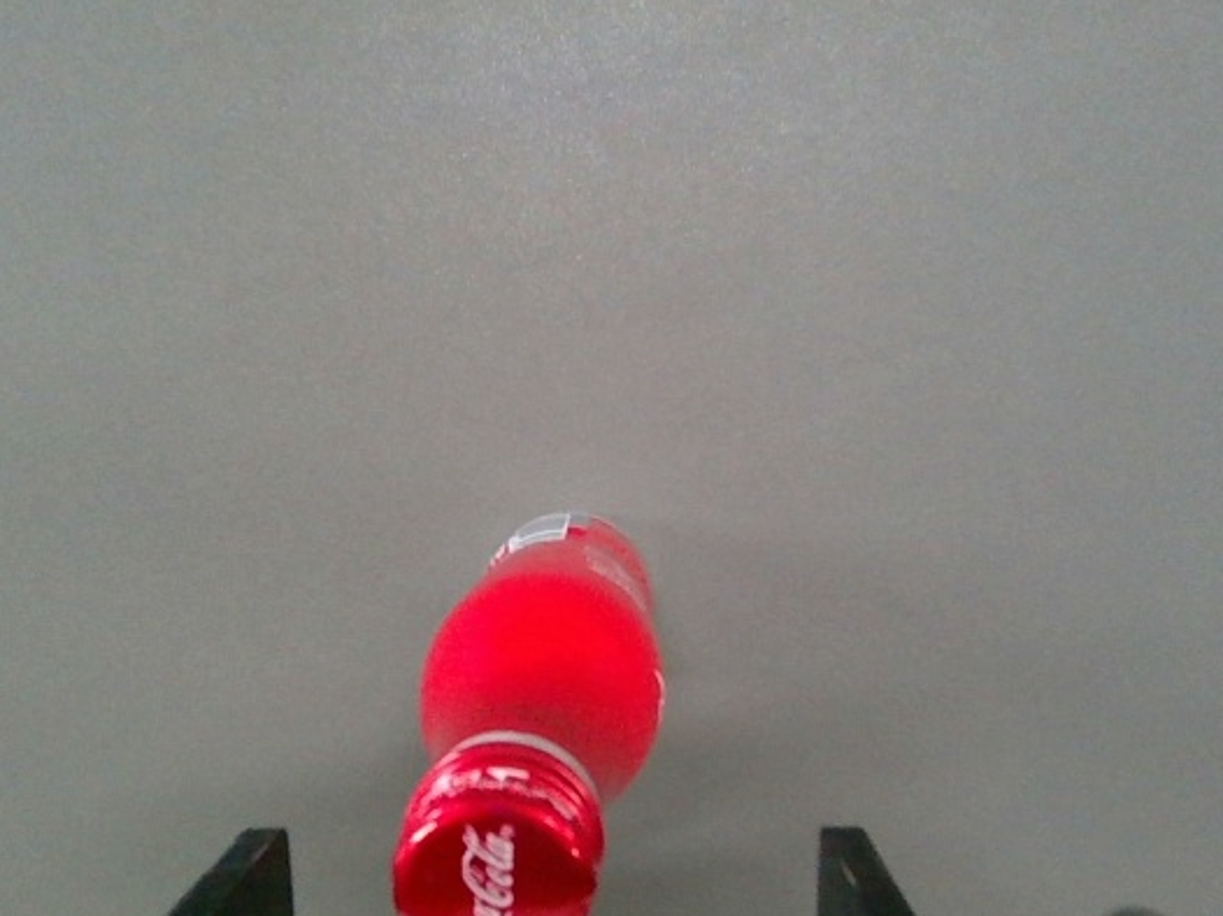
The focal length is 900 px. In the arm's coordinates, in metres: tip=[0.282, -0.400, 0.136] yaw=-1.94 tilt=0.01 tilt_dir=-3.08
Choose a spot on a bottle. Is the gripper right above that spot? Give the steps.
Bottle: at (540, 684)
Where the gripper would land: (544, 843)
Error right in the image: about 0.001 m
Error up in the image: about 0.028 m
Image right, in the arm's axes = (cos(yaw), sin(yaw)) = (cos(-1.94), sin(-1.94)) = (-0.361, -0.933)
Image up, in the arm's axes = (-sin(yaw), cos(yaw)) = (0.933, -0.361)
Move = error right * image right + error up * image up = 0.001 * (-0.361, -0.933) + 0.028 * (0.933, -0.361) = (0.026, -0.011) m
Goal = tip + move = (0.282, -0.400) + (0.026, -0.011) = (0.308, -0.411) m
Distance to move = sqrt(0.026^2 + (-0.011)^2) = 0.028 m
Lined up (within 0.02 m)? 0.028 >= 0.02, so no
